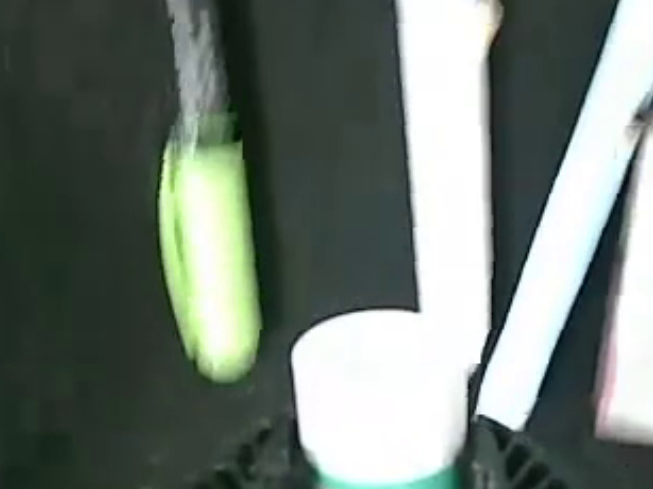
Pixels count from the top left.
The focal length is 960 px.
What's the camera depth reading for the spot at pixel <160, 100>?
0.180m

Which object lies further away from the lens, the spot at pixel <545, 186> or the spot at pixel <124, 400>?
the spot at pixel <124, 400>

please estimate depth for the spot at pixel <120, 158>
0.185m

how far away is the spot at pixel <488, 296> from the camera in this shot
0.176m

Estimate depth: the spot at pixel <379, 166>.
0.177m

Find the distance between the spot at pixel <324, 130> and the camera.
0.176m

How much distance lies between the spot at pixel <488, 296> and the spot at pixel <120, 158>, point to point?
0.072m

